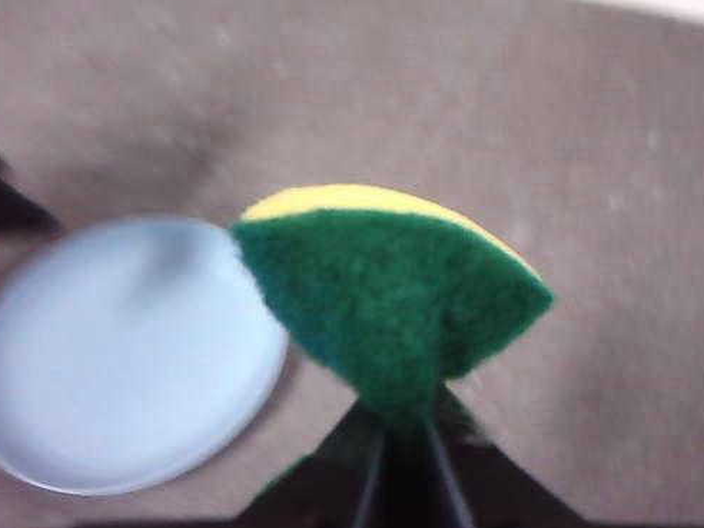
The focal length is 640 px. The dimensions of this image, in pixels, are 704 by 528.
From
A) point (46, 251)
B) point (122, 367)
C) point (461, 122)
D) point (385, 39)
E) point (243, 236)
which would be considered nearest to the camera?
point (243, 236)

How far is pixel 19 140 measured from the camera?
0.579 meters

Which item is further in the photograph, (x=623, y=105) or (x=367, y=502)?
(x=623, y=105)

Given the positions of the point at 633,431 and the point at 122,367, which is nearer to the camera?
the point at 633,431

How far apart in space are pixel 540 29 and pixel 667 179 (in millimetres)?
214

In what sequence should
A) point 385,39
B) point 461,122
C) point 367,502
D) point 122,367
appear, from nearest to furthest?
point 367,502, point 122,367, point 461,122, point 385,39

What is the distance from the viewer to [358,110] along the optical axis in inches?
22.73

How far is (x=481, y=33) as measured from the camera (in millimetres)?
631

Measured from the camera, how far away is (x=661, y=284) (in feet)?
1.499

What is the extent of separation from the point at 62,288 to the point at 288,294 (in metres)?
0.415

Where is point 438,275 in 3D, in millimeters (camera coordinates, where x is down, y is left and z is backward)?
(2, -15, -111)

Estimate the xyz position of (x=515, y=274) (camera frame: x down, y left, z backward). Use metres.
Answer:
(0.002, -0.030, -0.117)

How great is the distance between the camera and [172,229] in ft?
1.594

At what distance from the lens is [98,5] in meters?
0.687

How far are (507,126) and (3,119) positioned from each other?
44.0 cm

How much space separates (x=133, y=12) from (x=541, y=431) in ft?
1.857

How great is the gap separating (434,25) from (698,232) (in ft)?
1.068

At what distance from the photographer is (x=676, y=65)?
588 millimetres

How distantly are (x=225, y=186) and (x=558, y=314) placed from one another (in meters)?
0.282

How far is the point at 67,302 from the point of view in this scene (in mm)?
471

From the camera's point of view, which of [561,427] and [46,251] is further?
[46,251]

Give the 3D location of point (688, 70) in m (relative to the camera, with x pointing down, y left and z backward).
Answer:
(-0.180, -0.313, -0.583)

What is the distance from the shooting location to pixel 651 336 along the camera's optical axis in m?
0.434
